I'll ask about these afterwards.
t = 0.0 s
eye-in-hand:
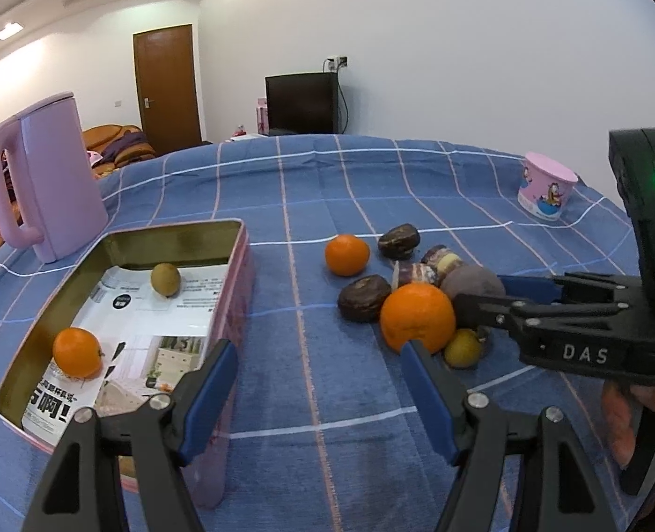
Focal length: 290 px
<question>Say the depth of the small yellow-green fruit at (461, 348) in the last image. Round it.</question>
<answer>16 centimetres</answer>
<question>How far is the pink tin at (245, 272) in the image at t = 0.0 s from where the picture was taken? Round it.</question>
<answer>20 centimetres</answer>
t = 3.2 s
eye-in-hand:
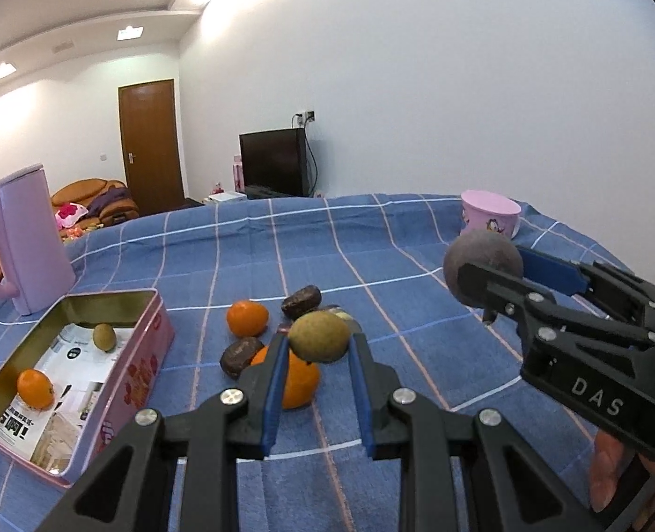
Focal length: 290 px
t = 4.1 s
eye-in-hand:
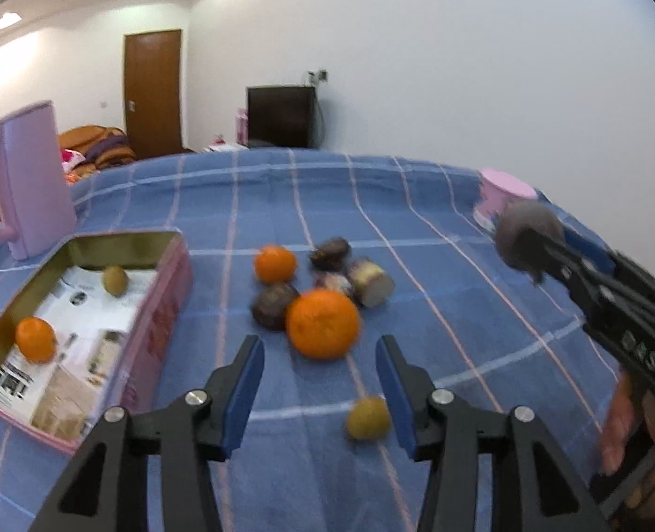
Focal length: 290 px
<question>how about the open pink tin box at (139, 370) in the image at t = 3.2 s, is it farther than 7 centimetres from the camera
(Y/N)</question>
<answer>Y</answer>
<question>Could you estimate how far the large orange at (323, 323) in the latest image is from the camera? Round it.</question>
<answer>17 centimetres</answer>
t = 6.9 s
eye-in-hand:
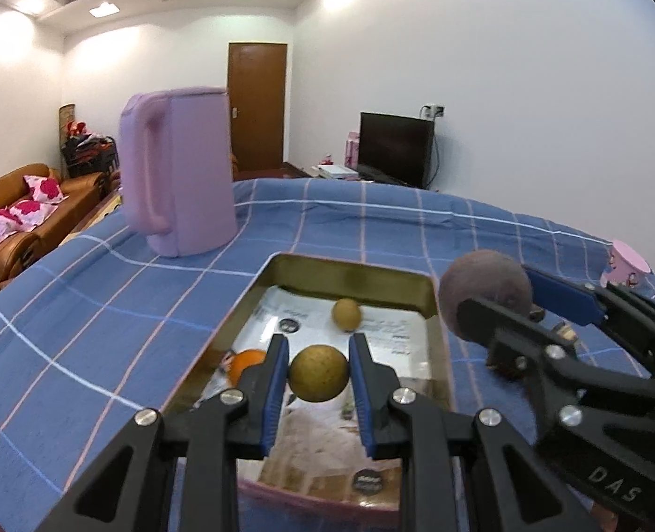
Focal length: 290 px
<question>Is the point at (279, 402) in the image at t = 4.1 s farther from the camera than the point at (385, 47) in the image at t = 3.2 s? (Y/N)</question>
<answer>N</answer>
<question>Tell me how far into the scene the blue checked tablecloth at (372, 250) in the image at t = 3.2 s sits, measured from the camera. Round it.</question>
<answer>42 centimetres</answer>
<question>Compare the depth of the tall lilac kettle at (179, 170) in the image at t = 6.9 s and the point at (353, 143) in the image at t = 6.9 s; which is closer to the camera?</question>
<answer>The tall lilac kettle at (179, 170) in the image at t = 6.9 s</answer>
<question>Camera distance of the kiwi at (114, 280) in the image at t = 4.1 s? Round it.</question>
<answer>20 centimetres</answer>
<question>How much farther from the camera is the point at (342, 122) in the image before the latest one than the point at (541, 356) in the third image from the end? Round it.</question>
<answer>143 centimetres</answer>
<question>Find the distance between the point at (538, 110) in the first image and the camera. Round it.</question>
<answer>73 centimetres</answer>
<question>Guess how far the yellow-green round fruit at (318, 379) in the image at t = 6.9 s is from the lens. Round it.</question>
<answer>11 centimetres</answer>
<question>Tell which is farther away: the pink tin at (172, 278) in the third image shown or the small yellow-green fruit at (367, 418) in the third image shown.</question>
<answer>The pink tin</answer>
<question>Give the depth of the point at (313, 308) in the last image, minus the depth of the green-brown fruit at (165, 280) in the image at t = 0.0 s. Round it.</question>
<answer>6 centimetres</answer>
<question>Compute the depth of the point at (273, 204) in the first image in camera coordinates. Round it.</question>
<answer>35 centimetres</answer>
